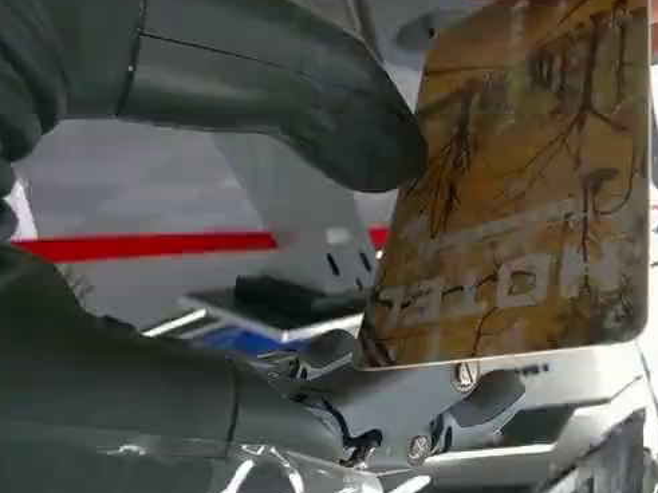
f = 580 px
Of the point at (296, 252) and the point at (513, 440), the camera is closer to the point at (296, 252).
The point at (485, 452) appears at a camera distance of 5.65 meters.
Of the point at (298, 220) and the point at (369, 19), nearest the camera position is the point at (298, 220).
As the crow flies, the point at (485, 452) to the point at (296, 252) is 5.16 meters.
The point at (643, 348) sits 5.43 meters from the camera.
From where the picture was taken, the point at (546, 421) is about 5.20 meters away.
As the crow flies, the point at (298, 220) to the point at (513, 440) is 5.00 meters.
